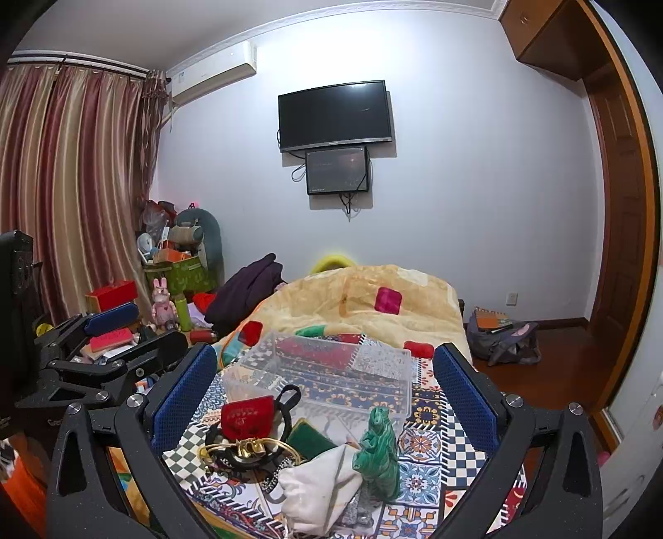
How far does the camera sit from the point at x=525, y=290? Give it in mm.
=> ~1418mm
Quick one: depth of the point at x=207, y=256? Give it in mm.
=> ~1789mm
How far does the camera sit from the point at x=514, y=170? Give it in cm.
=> ~123.8cm
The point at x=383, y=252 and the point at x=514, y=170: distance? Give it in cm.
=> ~110.2cm
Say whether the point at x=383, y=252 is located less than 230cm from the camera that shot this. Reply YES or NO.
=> YES
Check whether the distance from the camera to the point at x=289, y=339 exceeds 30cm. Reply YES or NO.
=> YES
